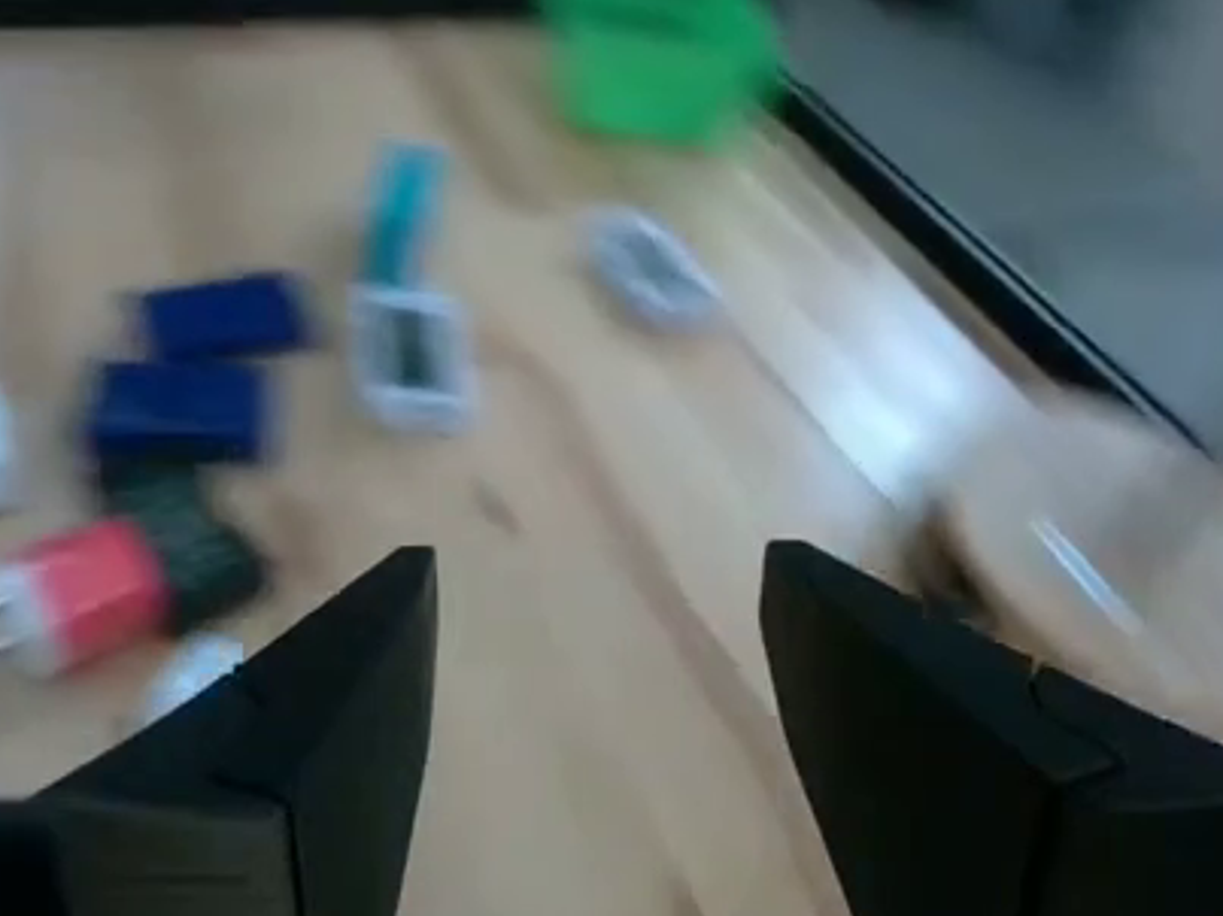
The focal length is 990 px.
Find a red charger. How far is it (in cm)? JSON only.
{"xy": [80, 599], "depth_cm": 25.7}
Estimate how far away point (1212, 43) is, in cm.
21.7
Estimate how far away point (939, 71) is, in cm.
284.9
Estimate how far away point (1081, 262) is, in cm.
221.7
